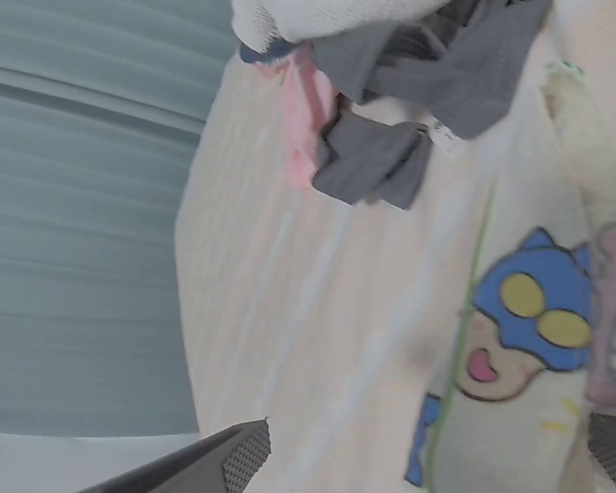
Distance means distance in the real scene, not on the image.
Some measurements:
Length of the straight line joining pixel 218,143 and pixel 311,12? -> 574 mm
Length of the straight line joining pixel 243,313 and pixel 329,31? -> 292 mm
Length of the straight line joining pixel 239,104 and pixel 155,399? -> 1698 mm
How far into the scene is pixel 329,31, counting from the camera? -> 130 mm
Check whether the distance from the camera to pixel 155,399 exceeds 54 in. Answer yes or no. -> Yes
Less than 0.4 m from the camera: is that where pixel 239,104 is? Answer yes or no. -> No
